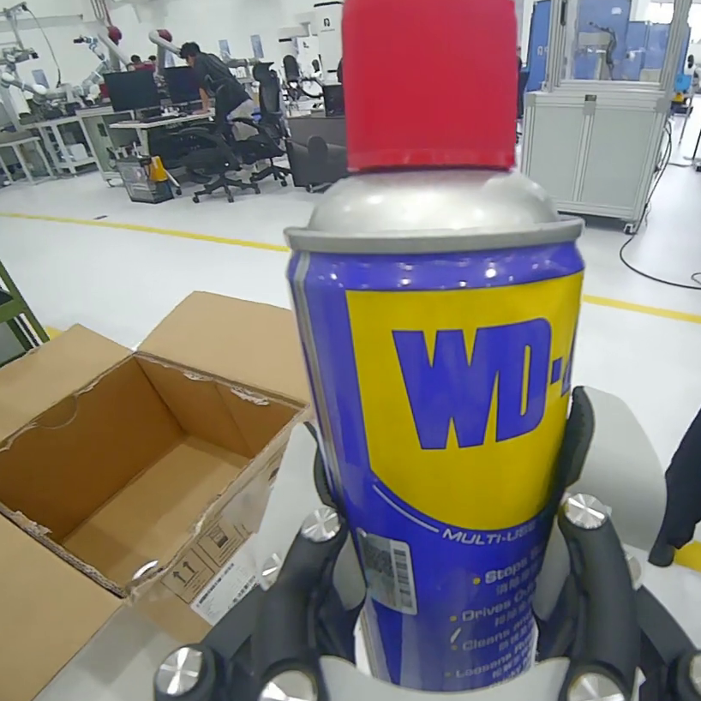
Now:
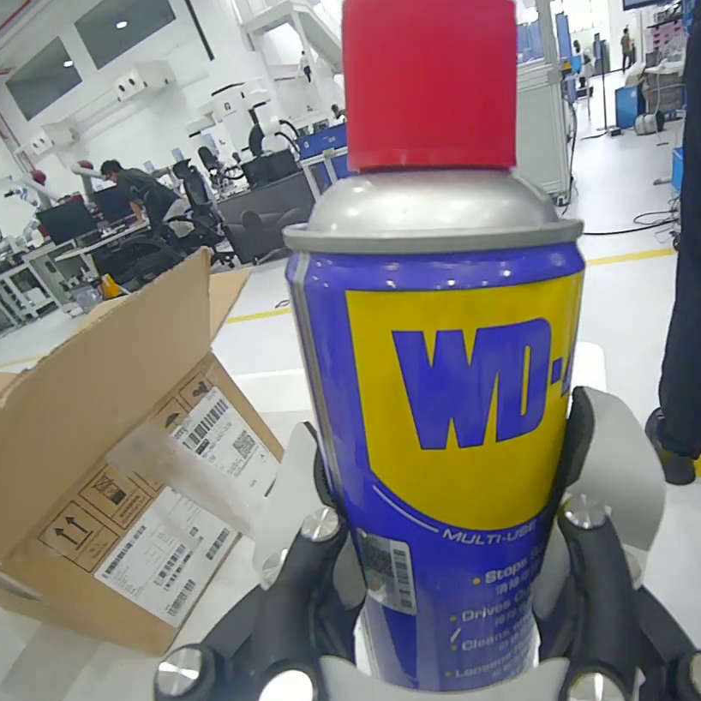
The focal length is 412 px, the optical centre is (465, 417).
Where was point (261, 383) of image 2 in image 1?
hidden
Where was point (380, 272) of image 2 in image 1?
moved
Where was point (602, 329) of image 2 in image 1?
[630, 383]
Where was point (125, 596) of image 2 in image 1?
[208, 622]
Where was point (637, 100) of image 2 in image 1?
out of view
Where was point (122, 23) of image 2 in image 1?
out of view
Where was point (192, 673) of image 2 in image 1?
on the gripper
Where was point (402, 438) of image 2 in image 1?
moved
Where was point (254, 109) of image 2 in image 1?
hidden
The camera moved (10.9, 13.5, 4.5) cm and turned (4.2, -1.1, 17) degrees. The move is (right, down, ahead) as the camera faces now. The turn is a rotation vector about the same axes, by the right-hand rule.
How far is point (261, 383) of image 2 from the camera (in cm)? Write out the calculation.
Match in image 1: hidden, so can't triangulate
Depth ~ 66.3 cm
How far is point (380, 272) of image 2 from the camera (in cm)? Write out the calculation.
Match in image 1: it moved, so can't triangulate
Depth ~ 6.9 cm
